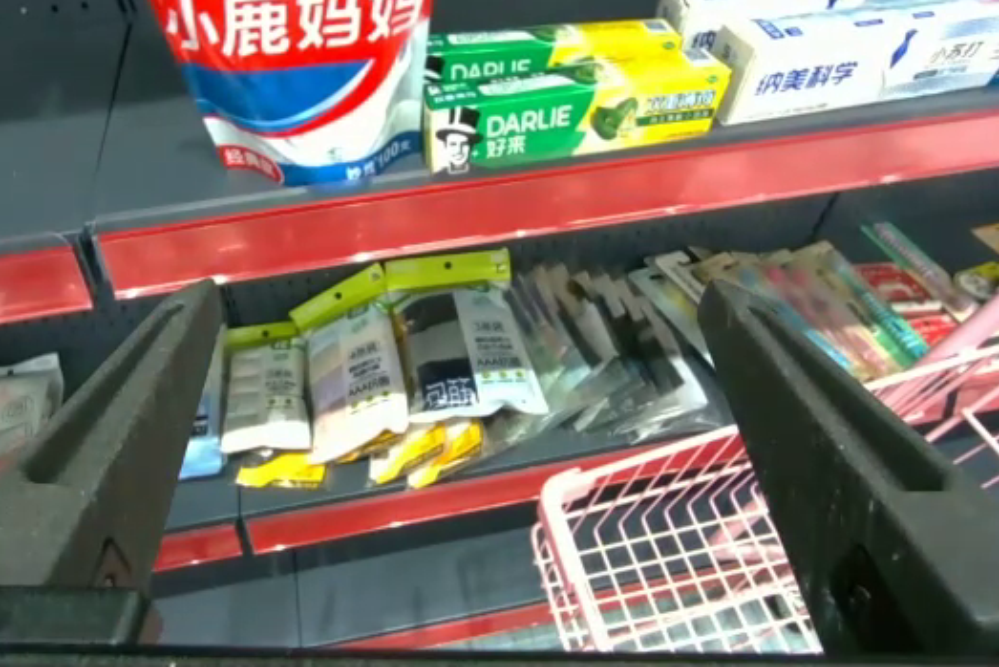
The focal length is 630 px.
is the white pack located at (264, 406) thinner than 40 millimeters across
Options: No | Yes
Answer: No
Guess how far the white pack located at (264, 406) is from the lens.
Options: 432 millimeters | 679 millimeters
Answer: 679 millimeters
